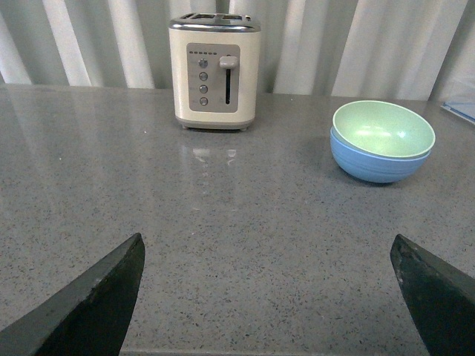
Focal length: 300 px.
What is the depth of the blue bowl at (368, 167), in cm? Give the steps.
Actual span: about 11.0 cm
Edge pixels: (332, 150), (416, 170)
Span in the image = sqrt((416 - 332)^2 + (170 - 150)^2) = 86 px
Distance = focal length * actual span / span in the image = 300 * 11.0 / 86 = 38.4 cm
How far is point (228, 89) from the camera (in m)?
0.493
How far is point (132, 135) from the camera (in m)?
0.540
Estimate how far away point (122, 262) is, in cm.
8.2
